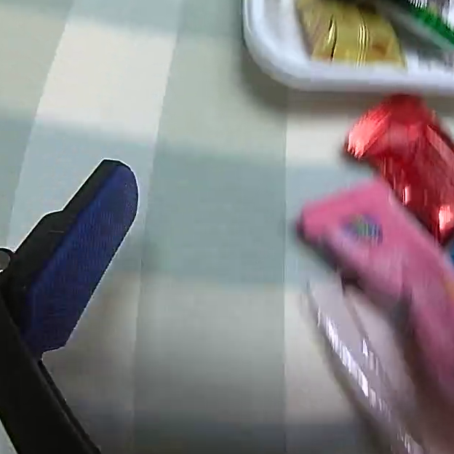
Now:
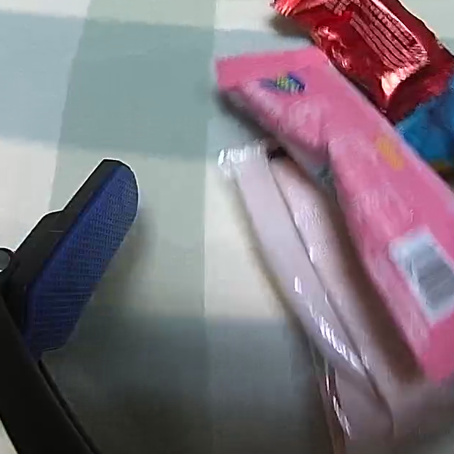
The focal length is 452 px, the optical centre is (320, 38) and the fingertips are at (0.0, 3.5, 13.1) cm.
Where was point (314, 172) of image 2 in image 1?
[389, 306]
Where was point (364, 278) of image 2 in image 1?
[427, 388]
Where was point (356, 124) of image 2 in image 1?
[427, 269]
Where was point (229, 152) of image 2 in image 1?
[309, 285]
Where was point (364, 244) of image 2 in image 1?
[436, 369]
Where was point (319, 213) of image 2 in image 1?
[389, 336]
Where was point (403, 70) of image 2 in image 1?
out of view
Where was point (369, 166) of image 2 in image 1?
[439, 302]
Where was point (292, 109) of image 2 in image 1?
[375, 255]
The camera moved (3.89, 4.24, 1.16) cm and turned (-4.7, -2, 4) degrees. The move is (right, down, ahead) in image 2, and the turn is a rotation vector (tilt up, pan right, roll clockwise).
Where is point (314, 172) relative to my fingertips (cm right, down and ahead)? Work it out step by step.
In image 1: (389, 306)
Lens distortion: too large to triangulate
Depth by eye: about 14.0 cm
Right of the camera: about -0.2 cm
Down from the camera: about 4.3 cm
From the fingertips = (right, down, depth) - fingertips = (-0.2, 4.3, 14.0) - (0.0, 3.5, 13.1) = (-0.2, 0.8, 0.9) cm
Between the fingers? maybe
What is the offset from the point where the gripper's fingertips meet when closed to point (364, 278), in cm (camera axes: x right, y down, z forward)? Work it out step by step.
In image 1: (427, 388)
Lens distortion: too large to triangulate
Depth by eye: about 12.4 cm
Right of the camera: about 1.4 cm
Down from the camera: about 7.3 cm
From the fingertips = (right, down, depth) - fingertips = (1.4, 7.3, 12.4) - (0.0, 3.5, 13.1) = (1.4, 3.8, -0.7) cm
Between the fingers? no
